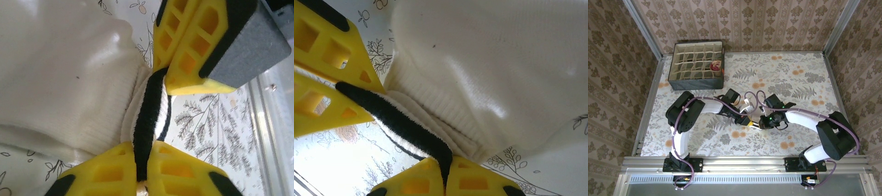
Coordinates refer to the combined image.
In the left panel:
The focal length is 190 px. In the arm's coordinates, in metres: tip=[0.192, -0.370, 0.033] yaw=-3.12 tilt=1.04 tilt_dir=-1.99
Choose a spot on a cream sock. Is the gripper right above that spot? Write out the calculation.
Cream sock: pixel (52, 61)
Spot straight below the gripper: (141, 152)
Offset right in the picture ≈ -0.045 m
Offset up in the picture ≈ 0.045 m
Picture right, in the arm's axes = (cos(yaw), sin(yaw)) = (cos(-3.12), sin(-3.12)) = (-1.000, -0.022)
Picture up, in the arm's axes = (-sin(yaw), cos(yaw)) = (0.022, -1.000)
Move = offset right · picture right + offset up · picture up = -0.045 · (-1.000, -0.022) + 0.045 · (0.022, -1.000) = (0.046, -0.044) m
New position = tip + move = (0.192, -0.370) + (0.046, -0.044) = (0.238, -0.414) m
Length of the move = √(0.046² + (-0.044)²) = 0.064 m
Lined up (within 0.02 m)? 0.064 ≥ 0.02, so no
